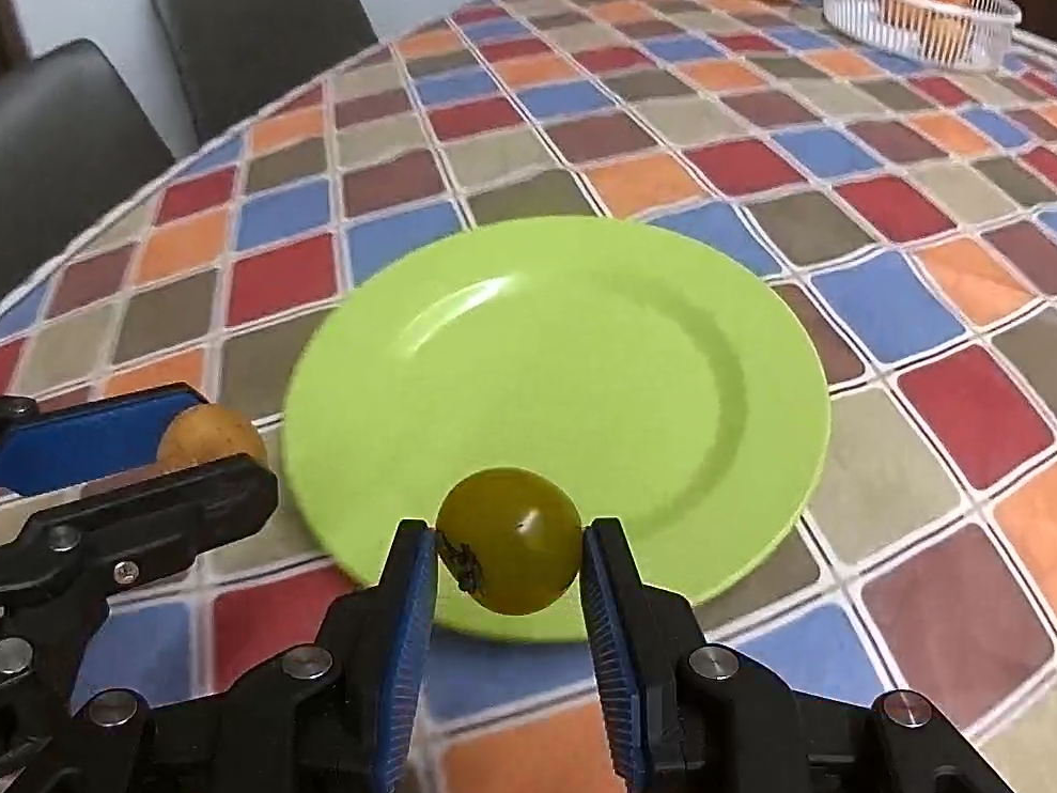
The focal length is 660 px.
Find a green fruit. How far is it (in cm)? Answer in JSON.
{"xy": [507, 528], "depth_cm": 11.2}
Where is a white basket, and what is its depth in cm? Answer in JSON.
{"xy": [863, 2], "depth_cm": 56.9}
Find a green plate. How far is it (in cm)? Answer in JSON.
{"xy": [614, 359], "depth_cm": 28.4}
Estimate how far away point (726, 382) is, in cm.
26.4
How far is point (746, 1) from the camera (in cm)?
71.0
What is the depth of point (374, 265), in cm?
36.2
